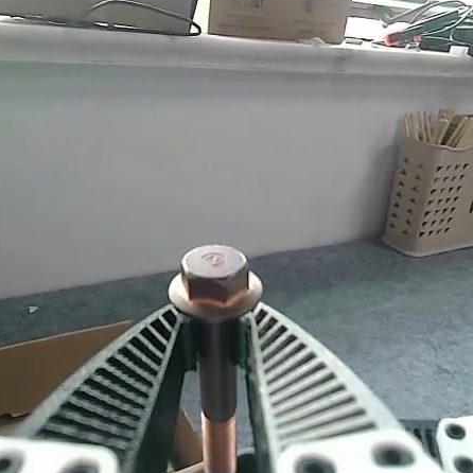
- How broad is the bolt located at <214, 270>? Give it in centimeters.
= 1.7
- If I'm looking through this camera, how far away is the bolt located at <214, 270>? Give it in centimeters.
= 11.7
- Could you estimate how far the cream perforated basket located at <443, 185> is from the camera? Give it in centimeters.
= 64.7
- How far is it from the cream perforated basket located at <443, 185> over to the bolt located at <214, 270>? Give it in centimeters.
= 61.6
